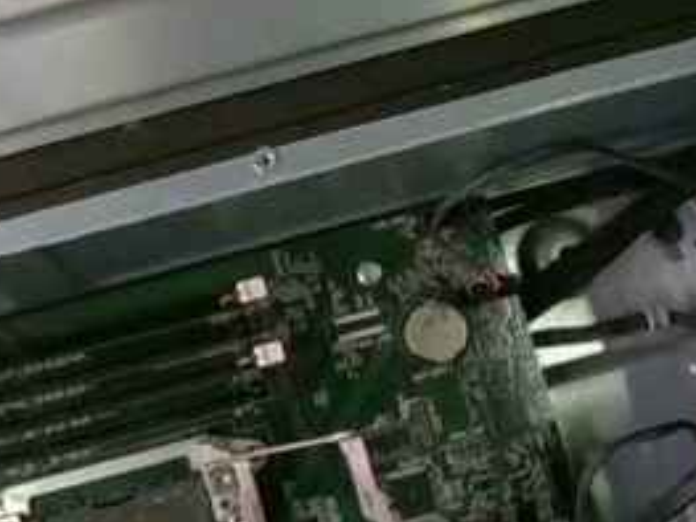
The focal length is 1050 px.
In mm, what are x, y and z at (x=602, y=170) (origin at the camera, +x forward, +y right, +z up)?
(379, 85, 31)

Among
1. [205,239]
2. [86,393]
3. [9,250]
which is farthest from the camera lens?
[86,393]

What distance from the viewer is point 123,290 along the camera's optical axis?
334mm

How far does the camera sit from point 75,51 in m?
0.370

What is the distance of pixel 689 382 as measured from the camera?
372 mm

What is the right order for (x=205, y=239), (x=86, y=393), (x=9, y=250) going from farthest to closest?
1. (x=86, y=393)
2. (x=205, y=239)
3. (x=9, y=250)

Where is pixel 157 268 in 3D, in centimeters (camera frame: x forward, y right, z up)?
(33.0, -6.1, -0.3)

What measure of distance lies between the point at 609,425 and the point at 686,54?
0.183m

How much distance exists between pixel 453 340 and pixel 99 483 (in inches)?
4.80

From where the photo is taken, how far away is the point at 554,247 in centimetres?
37.4

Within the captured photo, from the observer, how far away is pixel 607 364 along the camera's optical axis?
36.9 centimetres

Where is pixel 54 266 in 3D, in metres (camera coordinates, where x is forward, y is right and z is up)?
(0.277, -0.080, -0.001)

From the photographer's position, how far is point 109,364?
33.0 cm

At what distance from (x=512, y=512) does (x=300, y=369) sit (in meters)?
0.081

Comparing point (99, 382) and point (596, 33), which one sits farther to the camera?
point (99, 382)

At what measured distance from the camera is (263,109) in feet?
0.650

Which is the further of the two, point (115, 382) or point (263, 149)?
point (115, 382)

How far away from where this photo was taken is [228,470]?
1.068ft

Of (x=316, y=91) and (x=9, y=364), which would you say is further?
(x=9, y=364)

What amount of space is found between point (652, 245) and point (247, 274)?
0.141m

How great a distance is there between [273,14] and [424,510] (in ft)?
0.589

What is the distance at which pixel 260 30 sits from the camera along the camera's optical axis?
0.378m

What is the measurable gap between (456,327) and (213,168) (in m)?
0.164
